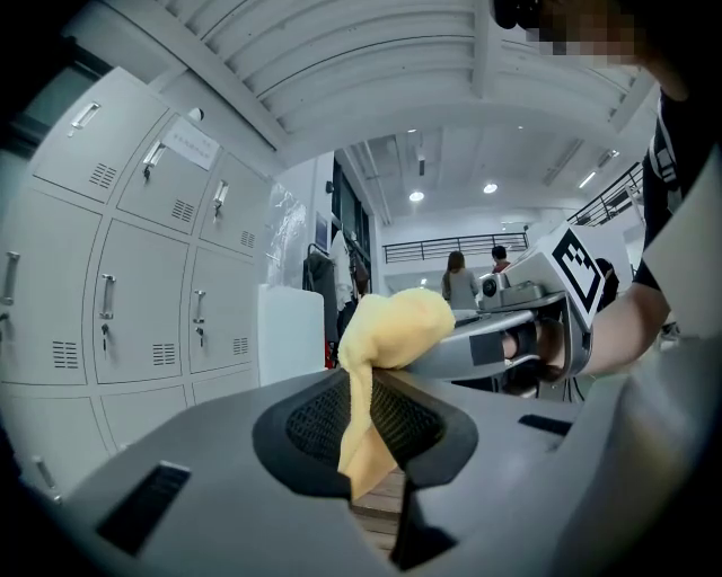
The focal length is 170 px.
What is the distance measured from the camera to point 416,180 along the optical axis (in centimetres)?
464.2

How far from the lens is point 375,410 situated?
0.325 feet

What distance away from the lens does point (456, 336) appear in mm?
97

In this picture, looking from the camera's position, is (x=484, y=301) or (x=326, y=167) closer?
(x=484, y=301)

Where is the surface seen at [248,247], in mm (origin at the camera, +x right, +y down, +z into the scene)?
(-496, -176, 671)

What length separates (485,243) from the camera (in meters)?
5.253

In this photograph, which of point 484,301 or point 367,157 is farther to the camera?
point 367,157

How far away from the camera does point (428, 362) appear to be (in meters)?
0.098

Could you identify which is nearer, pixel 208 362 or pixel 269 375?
pixel 208 362

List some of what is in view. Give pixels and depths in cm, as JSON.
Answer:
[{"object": "yellow cloth", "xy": [389, 333], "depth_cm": 10.2}]

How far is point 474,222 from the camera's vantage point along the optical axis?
539.4 cm

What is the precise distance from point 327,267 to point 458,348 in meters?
1.434

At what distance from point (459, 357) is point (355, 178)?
4901 millimetres

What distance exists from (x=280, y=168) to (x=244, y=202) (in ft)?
3.914

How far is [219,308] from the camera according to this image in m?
0.527

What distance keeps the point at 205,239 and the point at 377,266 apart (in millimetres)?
4926

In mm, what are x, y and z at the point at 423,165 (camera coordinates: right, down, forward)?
(1630, -3147, 3701)

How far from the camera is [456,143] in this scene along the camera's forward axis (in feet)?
10.687
